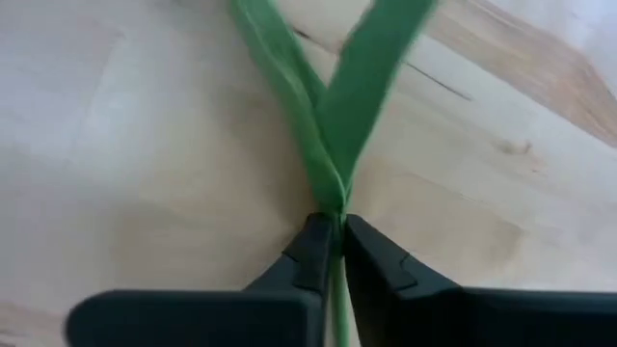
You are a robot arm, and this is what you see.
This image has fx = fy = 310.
What's the camera depth reading for the point at (289, 96)?
9.2 cm

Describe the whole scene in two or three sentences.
A dark gripper at the bottom of the view has its two fingers close together around a narrow green strip. Above the fingers the strip splits into two flat parts that form a V shape. Behind it is a pale, wood-like surface with darker grain marks, and the picture is slightly blurry.

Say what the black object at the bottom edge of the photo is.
It is the robot's or hand-held gripper, with its two fingers close together.

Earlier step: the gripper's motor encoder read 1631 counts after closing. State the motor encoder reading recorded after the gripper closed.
1631 counts

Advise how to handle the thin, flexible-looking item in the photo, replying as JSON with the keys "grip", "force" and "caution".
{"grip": "pinch the narrow part where the two strips meet", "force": "light but firm enough to prevent slipping", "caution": "move slowly and avoid tugging or creasing the loose ends"}

The point at (289, 96) to pixel (29, 183), how far?
7.7 cm

